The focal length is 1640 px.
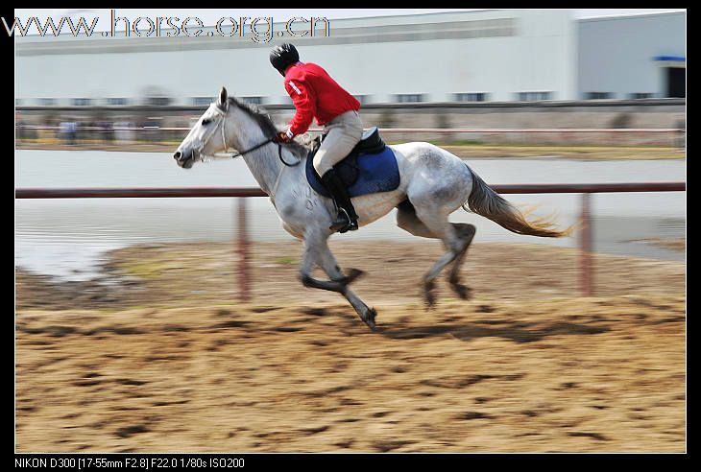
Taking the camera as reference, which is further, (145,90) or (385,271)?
(145,90)

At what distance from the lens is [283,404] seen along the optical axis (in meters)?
8.85

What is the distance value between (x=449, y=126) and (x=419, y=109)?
0.91 metres

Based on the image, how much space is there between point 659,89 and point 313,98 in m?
33.0

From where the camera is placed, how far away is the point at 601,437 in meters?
7.97

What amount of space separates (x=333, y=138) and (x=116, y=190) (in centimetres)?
212

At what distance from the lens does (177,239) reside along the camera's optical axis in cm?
1663

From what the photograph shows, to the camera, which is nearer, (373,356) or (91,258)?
(373,356)

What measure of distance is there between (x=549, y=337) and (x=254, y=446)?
3.85 m

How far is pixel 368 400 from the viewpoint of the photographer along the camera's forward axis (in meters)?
8.97

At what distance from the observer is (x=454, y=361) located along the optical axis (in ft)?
33.4

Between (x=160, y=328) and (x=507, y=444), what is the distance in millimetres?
4144

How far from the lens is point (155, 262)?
49.8 feet

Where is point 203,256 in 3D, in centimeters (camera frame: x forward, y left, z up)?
(1560, 140, -20)

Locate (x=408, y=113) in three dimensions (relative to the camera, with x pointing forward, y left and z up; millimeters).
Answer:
(40281, -1427, 3008)

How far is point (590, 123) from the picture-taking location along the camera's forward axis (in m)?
39.6

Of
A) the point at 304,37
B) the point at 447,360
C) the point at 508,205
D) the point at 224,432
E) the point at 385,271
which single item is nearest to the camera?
the point at 224,432

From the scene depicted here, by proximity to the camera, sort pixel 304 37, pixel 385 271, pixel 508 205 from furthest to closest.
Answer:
pixel 304 37 > pixel 385 271 > pixel 508 205

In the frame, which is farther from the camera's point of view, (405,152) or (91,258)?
(91,258)

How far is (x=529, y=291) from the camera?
1381cm

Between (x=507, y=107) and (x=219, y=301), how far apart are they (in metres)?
27.9

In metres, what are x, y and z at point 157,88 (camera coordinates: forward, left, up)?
(40.81, 4.82, 3.67)

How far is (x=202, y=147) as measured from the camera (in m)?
11.4
